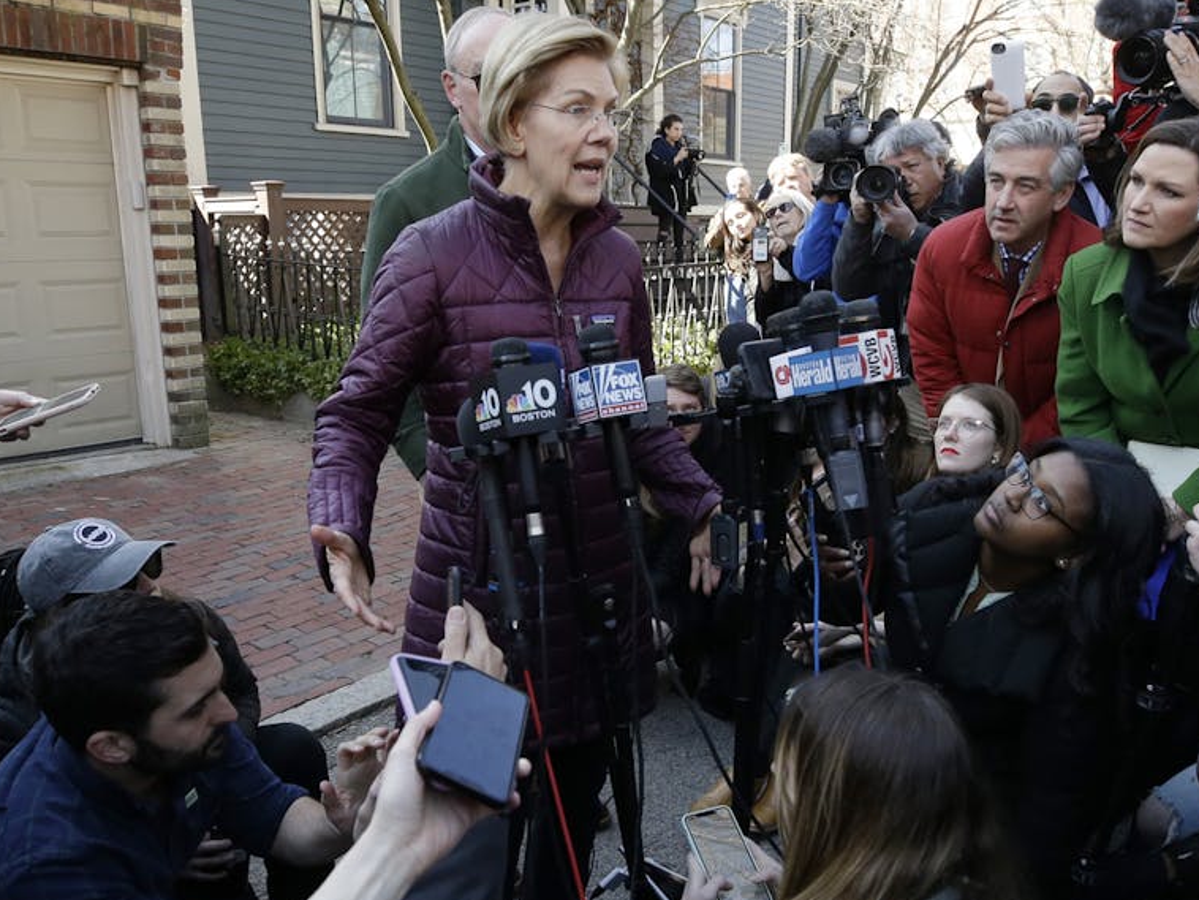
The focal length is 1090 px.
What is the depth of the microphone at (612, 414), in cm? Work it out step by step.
Edge pixels: (598, 323), (627, 506)
Actual span across the line of sight ≈ 30.8 cm
Span in the image = √((627 - 598)² + (506 - 323)²) = 185 px
Depth = focal length × actual span / span in the image = 1090 × 30.8 / 185 = 181.5 cm
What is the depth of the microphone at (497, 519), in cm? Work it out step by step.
Edge pixels: (470, 399), (518, 641)
Actual span across the line of sight ≈ 38.4 cm
Span in the image = √((518 - 470)² + (641 - 399)²) = 247 px
Depth = focal length × actual span / span in the image = 1090 × 38.4 / 247 = 169.5 cm
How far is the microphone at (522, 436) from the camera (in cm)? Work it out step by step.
Edge pixels: (555, 350), (524, 541)
Actual span across the line of sight ≈ 29.8 cm
Span in the image = √((555 - 524)² + (541 - 350)²) = 193 px
Depth = focal length × actual span / span in the image = 1090 × 29.8 / 193 = 168.3 cm
